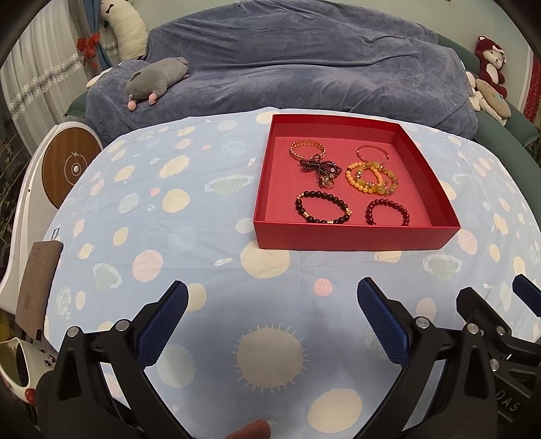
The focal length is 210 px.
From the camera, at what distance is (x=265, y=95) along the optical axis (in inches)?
29.75

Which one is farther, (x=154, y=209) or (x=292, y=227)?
(x=154, y=209)

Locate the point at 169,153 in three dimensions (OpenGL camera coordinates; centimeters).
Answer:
(-20.7, 13.4, -37.3)

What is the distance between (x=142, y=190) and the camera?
31.2 centimetres

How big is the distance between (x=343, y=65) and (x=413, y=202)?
108.6cm

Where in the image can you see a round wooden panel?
[69, 169]

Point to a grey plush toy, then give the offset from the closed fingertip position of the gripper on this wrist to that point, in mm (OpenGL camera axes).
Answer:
(156, 79), offset (-571, 730, -613)

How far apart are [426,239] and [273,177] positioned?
222 millimetres

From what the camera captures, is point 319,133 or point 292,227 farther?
point 319,133

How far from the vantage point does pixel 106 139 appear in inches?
33.66

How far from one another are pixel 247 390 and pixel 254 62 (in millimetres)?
1346

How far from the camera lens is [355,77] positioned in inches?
30.56

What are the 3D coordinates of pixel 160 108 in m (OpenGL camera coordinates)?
(-0.524, 0.527, -0.788)

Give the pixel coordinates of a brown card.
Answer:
(37,280)

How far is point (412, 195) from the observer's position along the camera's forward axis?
261 mm

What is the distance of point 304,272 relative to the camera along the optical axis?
21.0 centimetres

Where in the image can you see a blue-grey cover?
[304, 68]

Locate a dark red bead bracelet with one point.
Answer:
(387,212)

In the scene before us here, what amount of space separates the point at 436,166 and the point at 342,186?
0.23 meters

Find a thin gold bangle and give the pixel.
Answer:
(373, 154)

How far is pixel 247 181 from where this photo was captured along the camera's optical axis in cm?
30.0

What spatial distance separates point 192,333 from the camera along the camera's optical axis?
175 mm

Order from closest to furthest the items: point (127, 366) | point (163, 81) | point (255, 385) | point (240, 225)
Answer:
point (127, 366) < point (255, 385) < point (240, 225) < point (163, 81)
